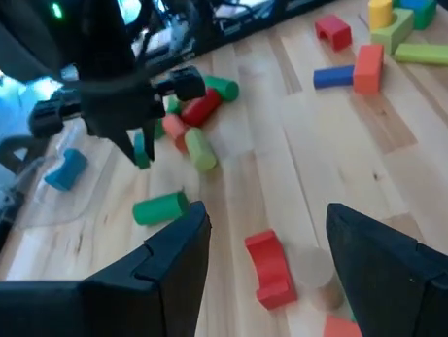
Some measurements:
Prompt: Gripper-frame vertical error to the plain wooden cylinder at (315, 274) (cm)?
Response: down by 9.7

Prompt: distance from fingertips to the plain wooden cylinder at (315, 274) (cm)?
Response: 14.1

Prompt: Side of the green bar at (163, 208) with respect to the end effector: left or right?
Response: left

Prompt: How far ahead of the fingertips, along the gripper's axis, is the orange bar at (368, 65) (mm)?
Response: 312

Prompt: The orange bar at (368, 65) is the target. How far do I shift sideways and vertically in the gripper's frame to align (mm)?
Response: right by 150, then up by 38

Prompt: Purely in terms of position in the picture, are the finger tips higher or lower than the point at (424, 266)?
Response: higher

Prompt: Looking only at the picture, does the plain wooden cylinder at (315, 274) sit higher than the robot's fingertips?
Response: no

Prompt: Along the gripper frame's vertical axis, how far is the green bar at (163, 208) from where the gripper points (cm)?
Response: down by 11.9

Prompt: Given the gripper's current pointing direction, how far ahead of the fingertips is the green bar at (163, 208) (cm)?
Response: 23.2

